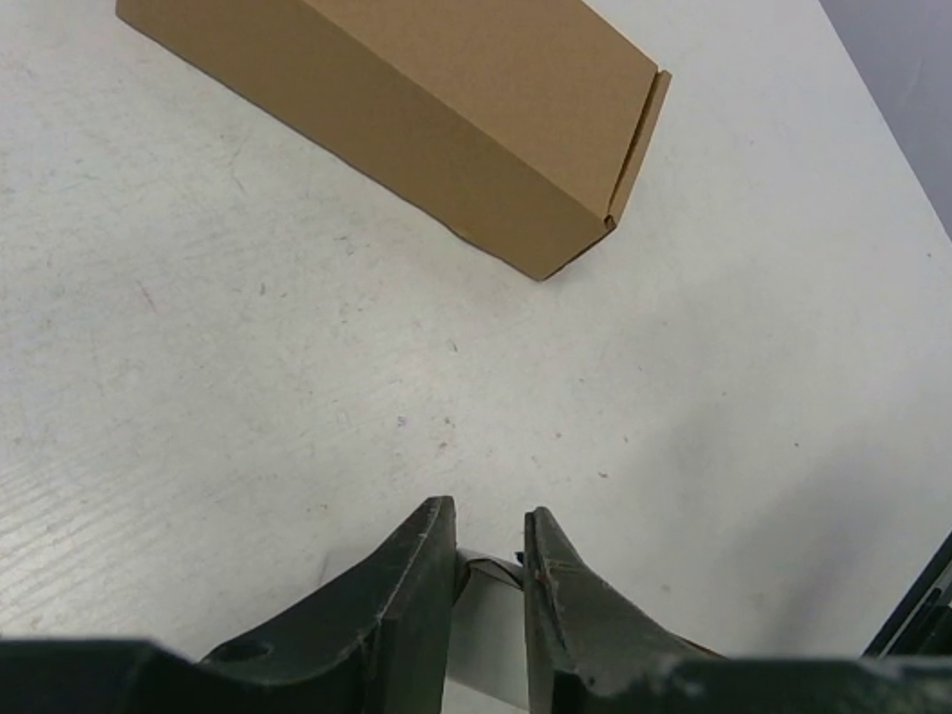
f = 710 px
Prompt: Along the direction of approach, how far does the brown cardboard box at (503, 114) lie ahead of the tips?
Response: 6.2 in

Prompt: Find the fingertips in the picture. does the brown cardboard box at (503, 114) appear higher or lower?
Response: higher

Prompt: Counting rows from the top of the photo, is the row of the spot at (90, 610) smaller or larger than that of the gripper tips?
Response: larger

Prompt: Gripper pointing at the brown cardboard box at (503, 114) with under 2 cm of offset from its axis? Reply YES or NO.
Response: YES

